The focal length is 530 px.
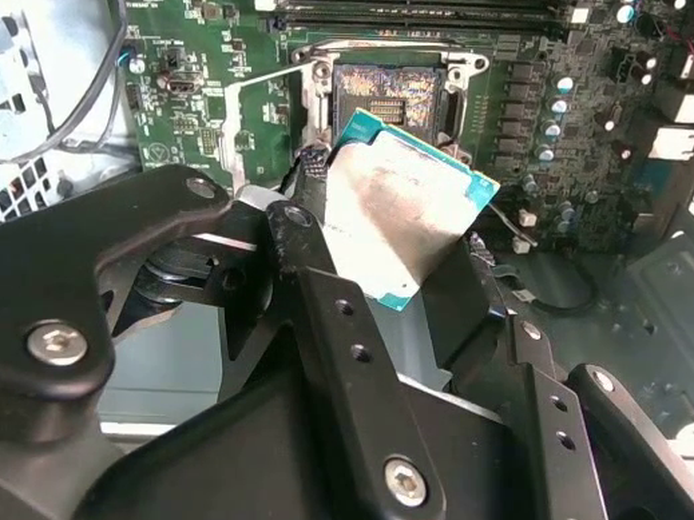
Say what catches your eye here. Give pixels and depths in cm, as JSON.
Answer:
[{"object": "cpu", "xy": [407, 219], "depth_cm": 14.3}]

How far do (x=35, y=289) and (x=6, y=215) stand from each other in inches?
10.61

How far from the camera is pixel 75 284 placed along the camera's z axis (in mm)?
69

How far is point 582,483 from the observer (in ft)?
0.25

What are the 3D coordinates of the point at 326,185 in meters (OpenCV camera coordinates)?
(-0.005, -0.019, 0.134)

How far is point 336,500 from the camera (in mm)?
62

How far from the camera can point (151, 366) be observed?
1.085 ft

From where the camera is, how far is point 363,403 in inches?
2.74

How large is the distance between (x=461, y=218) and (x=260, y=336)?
71 millimetres

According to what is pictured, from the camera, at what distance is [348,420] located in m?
0.07

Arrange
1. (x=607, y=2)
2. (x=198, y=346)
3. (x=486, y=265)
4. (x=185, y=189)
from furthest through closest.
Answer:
(x=198, y=346), (x=607, y=2), (x=486, y=265), (x=185, y=189)

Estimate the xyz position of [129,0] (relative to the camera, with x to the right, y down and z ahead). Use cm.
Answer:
(-10.9, -13.0, 26.2)

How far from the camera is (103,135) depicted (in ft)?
1.04

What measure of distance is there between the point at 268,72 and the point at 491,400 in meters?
0.23

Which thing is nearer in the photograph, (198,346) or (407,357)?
(407,357)

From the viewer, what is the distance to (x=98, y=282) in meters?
0.08

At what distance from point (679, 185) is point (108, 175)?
1.115 feet
